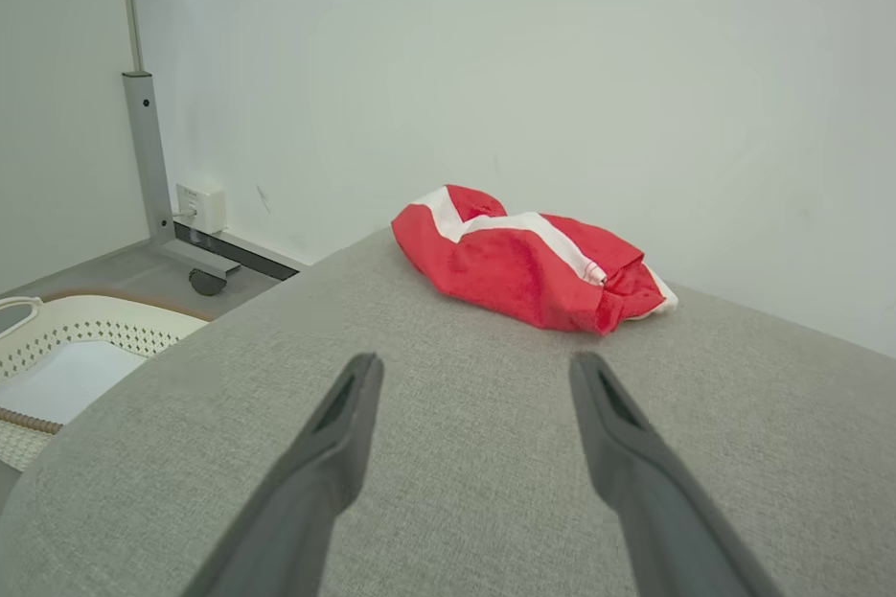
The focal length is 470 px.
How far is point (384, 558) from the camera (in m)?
0.194
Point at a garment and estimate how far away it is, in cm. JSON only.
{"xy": [523, 264], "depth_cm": 34.8}
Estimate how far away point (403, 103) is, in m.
0.741
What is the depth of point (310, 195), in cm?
89.3
